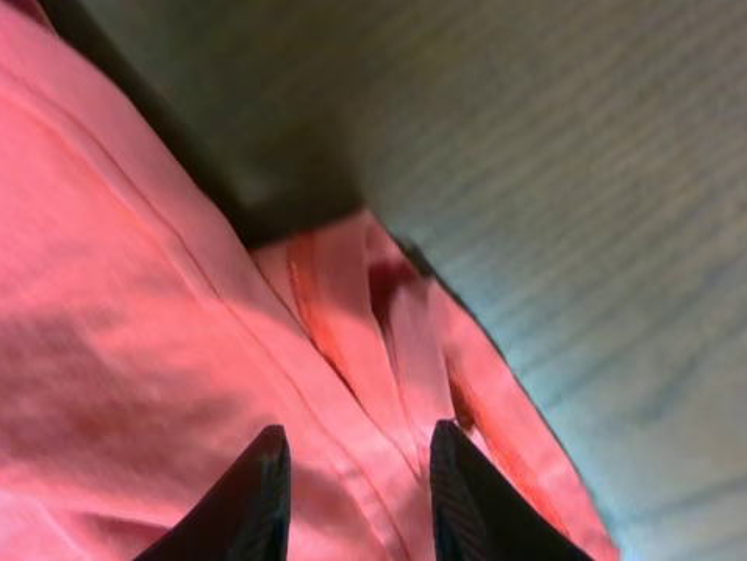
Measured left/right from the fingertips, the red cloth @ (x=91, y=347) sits 7.0cm left.
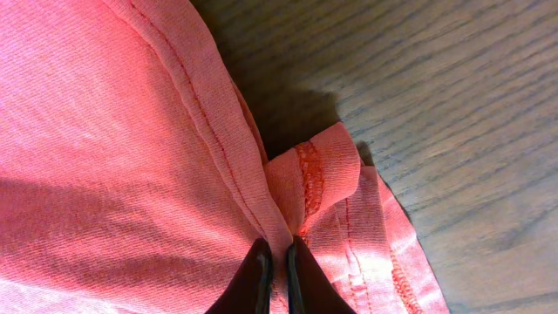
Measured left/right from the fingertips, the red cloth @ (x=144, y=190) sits 4.9cm left.
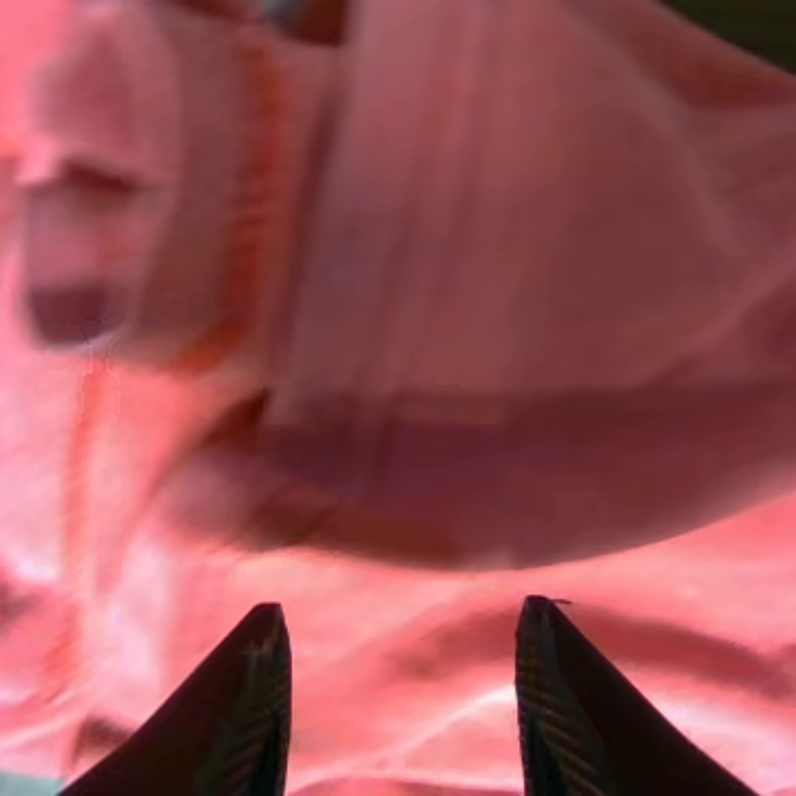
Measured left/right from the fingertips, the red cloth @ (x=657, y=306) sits 4.2cm right.
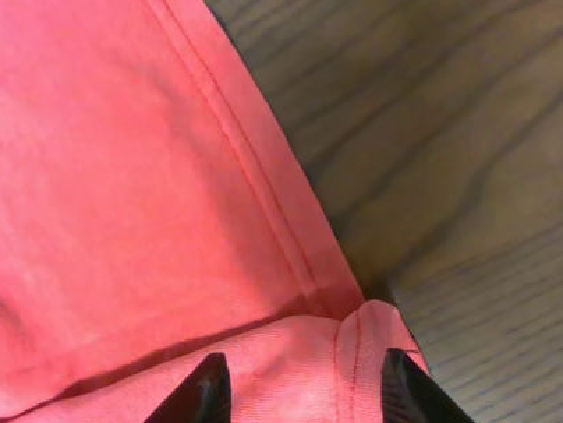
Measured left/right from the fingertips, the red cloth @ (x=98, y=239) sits 7.3cm left.
